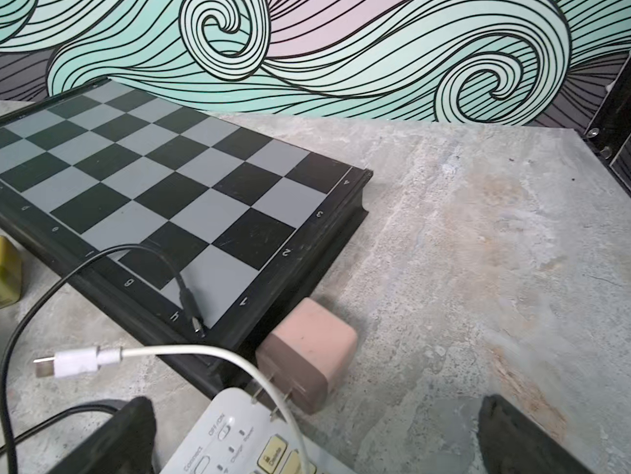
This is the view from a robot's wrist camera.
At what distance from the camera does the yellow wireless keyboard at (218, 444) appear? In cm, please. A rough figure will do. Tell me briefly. Estimated at 17 centimeters.
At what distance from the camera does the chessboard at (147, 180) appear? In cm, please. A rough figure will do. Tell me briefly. Estimated at 26 centimeters.
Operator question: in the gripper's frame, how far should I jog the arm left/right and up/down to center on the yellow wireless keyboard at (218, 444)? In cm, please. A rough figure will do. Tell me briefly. You'd move 5 centimeters to the left and 8 centimeters down.
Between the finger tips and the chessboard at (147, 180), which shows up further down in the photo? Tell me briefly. The finger tips are further down in the photo.
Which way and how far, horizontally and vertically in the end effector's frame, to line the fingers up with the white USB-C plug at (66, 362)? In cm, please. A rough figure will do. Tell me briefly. You'd move 10 centimeters to the left and 2 centimeters down.
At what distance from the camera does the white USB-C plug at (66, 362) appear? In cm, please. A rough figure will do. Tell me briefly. Estimated at 14 centimeters.
